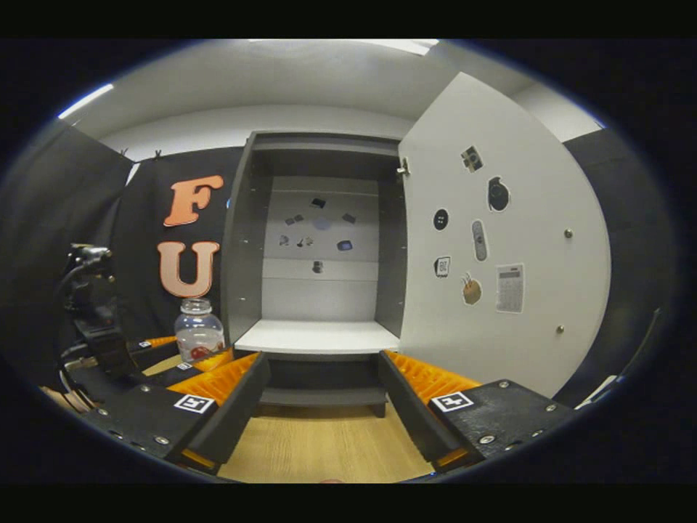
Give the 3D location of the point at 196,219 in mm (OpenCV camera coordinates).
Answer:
(-692, -230, 879)

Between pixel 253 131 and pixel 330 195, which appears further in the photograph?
pixel 330 195

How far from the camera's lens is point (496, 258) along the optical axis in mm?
226

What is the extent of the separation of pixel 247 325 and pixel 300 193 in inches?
21.73

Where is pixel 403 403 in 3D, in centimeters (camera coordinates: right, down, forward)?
(3.0, 7.9, 9.3)

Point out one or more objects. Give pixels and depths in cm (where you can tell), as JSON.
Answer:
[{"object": "door", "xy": [509, 240], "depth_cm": 20.4}, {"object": "open cabinet", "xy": [320, 240], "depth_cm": 80.2}, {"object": "tabletop", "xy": [320, 450]}, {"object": "bottle", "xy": [199, 330]}]

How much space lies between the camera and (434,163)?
14.56 inches

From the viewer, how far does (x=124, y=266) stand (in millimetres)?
752

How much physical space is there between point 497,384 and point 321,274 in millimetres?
730

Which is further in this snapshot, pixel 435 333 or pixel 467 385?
pixel 435 333

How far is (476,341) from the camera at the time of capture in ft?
0.793

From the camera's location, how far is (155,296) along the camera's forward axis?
2.651 ft

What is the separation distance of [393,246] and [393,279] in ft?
0.344

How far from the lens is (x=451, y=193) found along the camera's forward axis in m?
0.324

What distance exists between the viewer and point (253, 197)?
1.803 ft

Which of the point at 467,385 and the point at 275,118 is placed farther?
the point at 275,118

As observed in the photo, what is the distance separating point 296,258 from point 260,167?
1.202ft

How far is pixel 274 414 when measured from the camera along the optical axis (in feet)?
1.609
